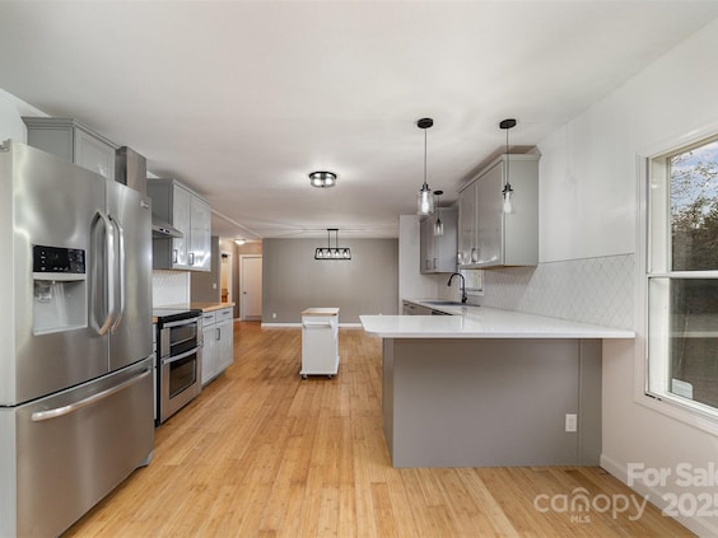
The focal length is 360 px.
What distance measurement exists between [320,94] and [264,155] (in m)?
1.24

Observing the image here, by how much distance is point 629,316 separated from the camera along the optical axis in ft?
6.88

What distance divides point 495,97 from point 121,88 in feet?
7.52

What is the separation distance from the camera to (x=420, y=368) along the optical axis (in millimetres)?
2308

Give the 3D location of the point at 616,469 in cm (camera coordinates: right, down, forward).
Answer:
(155, 121, 220)

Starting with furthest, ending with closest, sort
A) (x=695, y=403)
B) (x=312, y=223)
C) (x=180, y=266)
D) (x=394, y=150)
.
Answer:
1. (x=312, y=223)
2. (x=180, y=266)
3. (x=394, y=150)
4. (x=695, y=403)

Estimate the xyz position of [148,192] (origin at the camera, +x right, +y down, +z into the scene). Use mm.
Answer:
(-2175, -788, 3657)

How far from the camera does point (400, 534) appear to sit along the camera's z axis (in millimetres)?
1707

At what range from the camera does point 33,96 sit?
2.18 metres

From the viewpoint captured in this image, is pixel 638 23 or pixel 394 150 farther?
pixel 394 150

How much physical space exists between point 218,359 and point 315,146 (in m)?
2.75

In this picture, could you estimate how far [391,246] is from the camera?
945 cm

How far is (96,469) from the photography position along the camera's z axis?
1787 mm

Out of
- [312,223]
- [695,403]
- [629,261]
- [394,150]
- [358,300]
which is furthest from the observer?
[358,300]

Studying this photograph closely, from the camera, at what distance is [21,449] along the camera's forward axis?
1.44 metres

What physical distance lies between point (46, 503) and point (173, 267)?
2.48 metres

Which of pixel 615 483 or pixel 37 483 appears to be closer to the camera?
pixel 37 483

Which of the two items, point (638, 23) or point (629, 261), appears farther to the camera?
point (629, 261)

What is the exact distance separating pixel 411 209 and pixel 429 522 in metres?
4.54

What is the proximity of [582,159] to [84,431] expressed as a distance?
3389 mm

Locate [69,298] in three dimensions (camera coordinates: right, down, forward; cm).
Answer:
(-138, 14, 168)

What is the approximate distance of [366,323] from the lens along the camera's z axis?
7.50 feet

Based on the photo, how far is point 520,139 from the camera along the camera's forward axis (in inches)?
118
